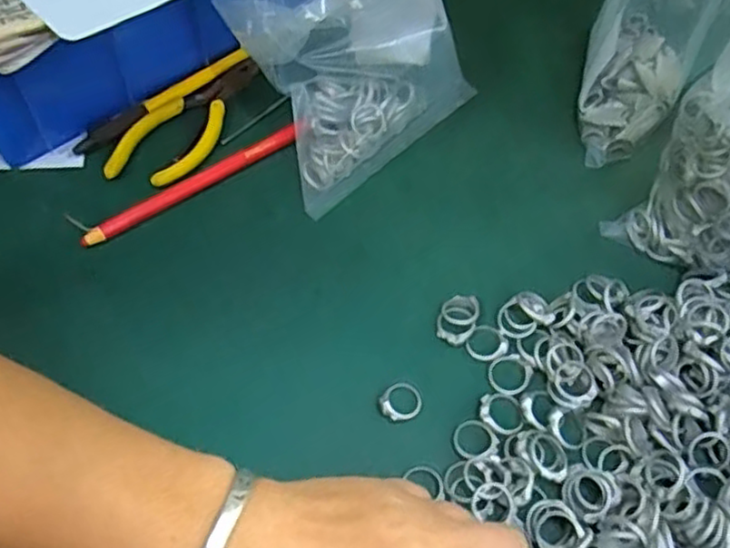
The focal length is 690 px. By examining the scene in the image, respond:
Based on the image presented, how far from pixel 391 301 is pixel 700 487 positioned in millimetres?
175

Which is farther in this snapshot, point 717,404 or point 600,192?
point 600,192

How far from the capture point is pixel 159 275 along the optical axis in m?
0.378

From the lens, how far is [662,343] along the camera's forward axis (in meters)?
0.352

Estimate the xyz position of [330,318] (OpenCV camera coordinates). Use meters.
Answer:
(-0.019, 0.024, 0.372)

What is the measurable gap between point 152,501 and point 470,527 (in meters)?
0.116

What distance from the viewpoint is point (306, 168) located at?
0.403m

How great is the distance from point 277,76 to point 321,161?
0.057 meters

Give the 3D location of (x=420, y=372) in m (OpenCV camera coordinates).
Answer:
(0.029, 0.051, 0.356)

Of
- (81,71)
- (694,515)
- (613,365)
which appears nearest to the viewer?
(694,515)

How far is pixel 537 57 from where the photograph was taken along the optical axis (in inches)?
18.74

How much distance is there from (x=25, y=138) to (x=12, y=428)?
0.224m

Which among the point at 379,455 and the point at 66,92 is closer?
the point at 379,455

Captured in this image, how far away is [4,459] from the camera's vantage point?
23.4 centimetres

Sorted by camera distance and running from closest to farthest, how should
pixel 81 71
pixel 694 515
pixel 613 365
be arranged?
1. pixel 694 515
2. pixel 613 365
3. pixel 81 71

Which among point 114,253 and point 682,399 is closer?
point 682,399

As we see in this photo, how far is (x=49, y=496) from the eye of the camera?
23.0cm

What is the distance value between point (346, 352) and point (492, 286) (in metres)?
0.089

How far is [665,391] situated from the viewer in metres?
0.339

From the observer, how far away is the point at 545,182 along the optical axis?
42.4 centimetres

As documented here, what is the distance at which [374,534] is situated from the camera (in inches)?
9.60

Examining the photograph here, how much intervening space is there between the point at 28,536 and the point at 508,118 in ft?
1.150

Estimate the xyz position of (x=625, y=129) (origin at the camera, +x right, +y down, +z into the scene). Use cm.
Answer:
(16.1, -8.9, 42.8)
